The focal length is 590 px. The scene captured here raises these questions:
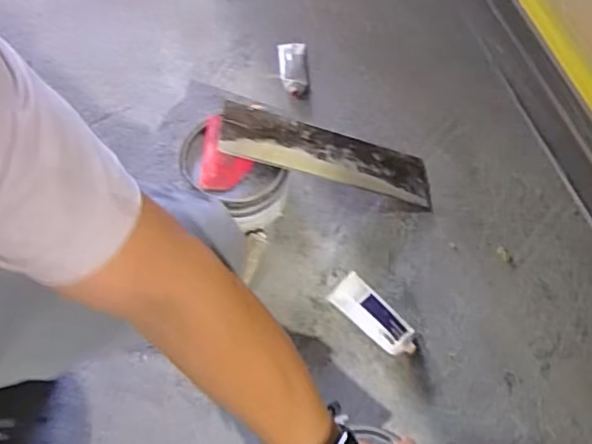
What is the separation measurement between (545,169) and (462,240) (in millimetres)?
179

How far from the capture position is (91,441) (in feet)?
2.512

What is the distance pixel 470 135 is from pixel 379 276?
0.274 m

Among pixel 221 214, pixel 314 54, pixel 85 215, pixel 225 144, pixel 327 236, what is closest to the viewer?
pixel 85 215

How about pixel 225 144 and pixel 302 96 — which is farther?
pixel 302 96

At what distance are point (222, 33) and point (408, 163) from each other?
374 mm

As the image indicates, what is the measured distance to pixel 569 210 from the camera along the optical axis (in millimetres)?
879

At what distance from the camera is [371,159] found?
866 millimetres

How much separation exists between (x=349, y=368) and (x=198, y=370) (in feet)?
1.343

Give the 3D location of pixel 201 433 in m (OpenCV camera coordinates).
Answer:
(-0.123, 0.275, 0.772)

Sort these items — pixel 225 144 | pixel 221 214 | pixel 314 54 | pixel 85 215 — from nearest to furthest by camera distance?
pixel 85 215 < pixel 221 214 < pixel 225 144 < pixel 314 54

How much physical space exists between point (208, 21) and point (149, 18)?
0.098 m

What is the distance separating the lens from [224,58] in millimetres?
951

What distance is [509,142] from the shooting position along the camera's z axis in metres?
0.913

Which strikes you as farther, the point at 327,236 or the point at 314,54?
the point at 314,54

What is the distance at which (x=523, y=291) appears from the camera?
842 millimetres

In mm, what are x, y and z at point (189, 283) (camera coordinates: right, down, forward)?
(-69, 39, 379)

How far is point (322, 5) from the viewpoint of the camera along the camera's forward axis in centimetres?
100.3

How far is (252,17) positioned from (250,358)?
0.707 m

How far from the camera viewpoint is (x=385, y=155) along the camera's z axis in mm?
886

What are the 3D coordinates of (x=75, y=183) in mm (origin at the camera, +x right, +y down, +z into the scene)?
(-120, -21, 323)

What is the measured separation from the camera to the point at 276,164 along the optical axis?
0.795 meters

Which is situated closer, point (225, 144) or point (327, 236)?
point (225, 144)
